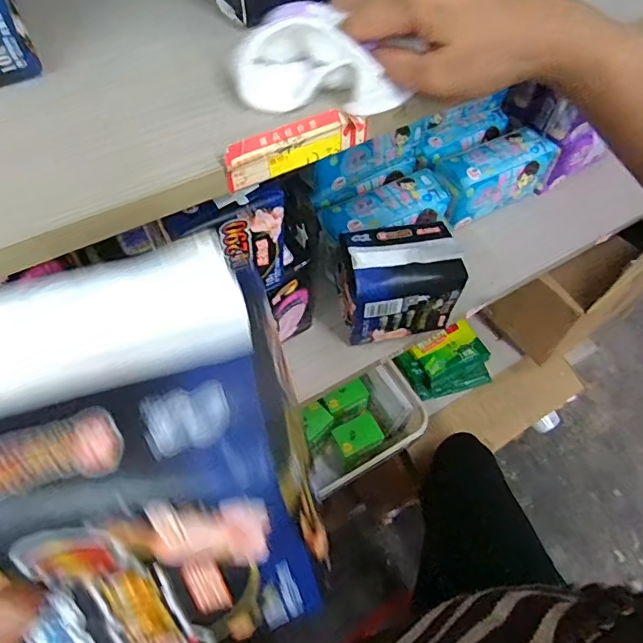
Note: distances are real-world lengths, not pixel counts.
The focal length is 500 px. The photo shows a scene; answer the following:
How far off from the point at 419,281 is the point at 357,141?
213 millimetres

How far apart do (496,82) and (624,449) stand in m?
1.234

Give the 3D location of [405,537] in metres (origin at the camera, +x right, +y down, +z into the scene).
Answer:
(0.175, 0.440, 1.033)

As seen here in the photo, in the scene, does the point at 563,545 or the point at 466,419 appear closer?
the point at 466,419

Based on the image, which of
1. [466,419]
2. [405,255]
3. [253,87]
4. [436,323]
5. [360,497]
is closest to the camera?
[253,87]

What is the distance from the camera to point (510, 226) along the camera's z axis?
30.39 inches

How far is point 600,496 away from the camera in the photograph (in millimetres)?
1164

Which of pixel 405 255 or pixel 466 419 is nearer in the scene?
pixel 405 255

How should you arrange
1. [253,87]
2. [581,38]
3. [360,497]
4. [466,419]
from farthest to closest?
[360,497] > [466,419] > [253,87] > [581,38]

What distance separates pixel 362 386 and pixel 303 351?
219 mm

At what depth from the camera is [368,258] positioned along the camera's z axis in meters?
0.471

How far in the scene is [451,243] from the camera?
0.496 m

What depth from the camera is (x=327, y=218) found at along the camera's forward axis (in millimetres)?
546

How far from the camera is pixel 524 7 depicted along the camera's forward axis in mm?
236

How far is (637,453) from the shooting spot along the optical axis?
3.940ft

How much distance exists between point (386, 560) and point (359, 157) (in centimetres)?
83.5

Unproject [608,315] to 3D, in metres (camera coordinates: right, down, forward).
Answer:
(0.812, -0.019, 1.370)

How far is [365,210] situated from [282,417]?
44.8 centimetres

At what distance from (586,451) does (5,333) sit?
52.95 inches

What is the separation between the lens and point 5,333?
144 millimetres

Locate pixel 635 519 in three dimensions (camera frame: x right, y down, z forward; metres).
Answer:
(0.723, 0.454, 1.130)

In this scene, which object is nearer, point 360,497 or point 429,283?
point 429,283

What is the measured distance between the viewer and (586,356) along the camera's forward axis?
4.420 feet
